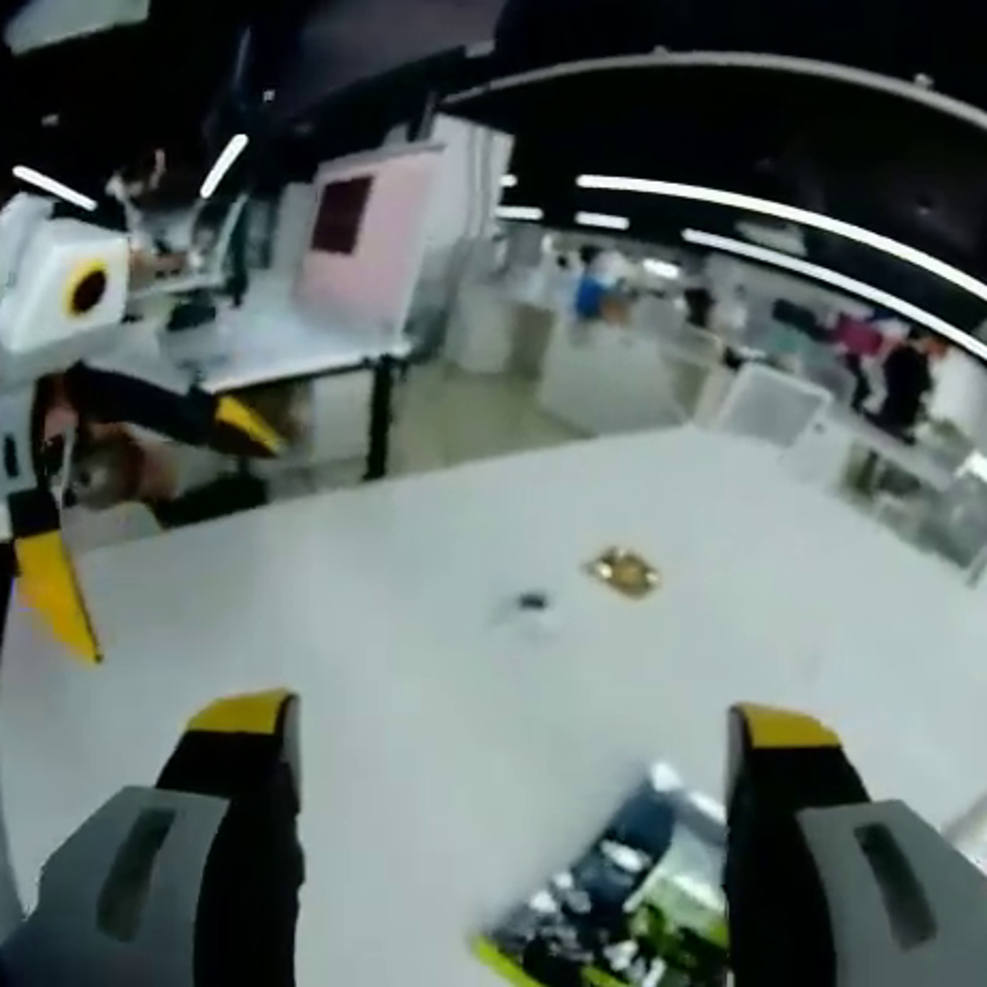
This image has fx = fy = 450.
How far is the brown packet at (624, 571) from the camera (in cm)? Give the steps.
Physical span ≈ 6.0 cm
Edge pixels: (599, 555), (651, 589)
Span in the image = sqrt((651 - 599)^2 + (589 - 555)^2) = 62 px
Distance from the camera = focal length * physical span / span in the image = 450 * 6.0 / 62 = 43.5 cm
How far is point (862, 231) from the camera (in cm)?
237.3
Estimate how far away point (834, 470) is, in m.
1.779
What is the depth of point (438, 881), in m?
0.158
